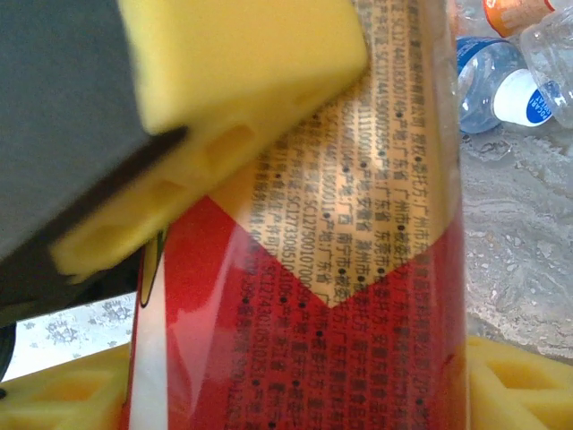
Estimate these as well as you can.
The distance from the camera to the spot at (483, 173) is 25.3 centimetres.
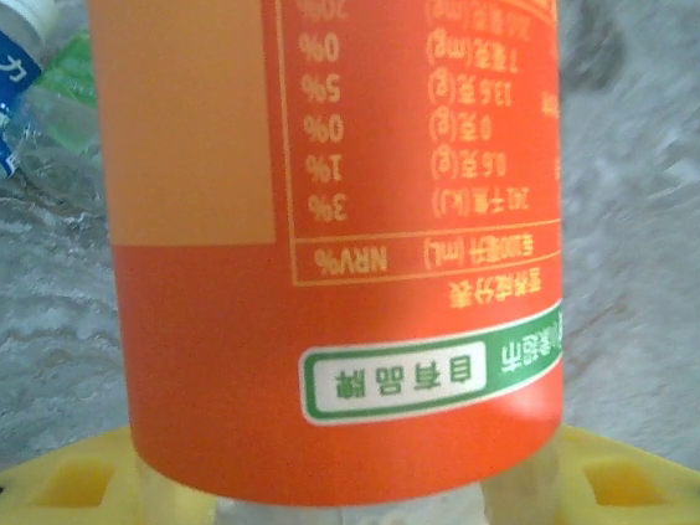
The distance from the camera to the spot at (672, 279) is 30.9 centimetres.
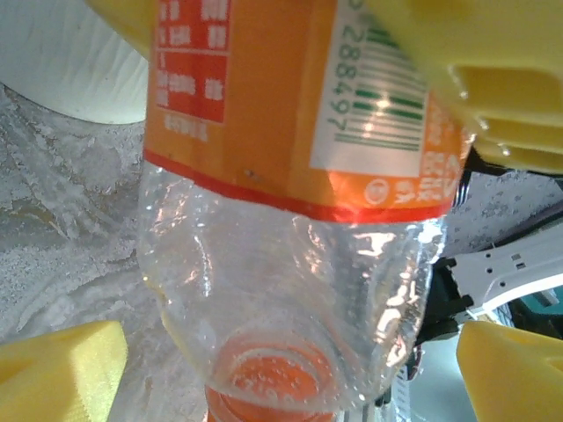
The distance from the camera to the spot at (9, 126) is 30.5 centimetres.
